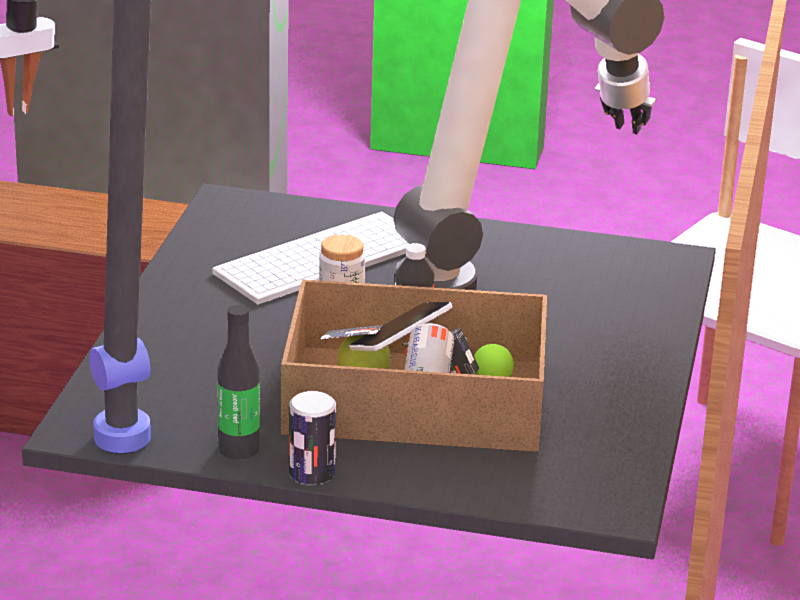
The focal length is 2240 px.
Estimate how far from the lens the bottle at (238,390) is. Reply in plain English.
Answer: That's 10.5 feet.
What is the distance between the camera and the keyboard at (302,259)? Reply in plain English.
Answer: It's 12.3 feet away.
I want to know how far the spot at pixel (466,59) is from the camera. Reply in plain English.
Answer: Its depth is about 11.5 feet.
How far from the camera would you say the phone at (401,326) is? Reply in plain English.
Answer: About 11.0 feet.
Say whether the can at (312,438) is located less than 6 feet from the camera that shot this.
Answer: No
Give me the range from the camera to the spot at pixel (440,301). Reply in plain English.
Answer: About 11.4 feet.
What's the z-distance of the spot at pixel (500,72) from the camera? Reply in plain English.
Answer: About 11.6 feet from the camera.
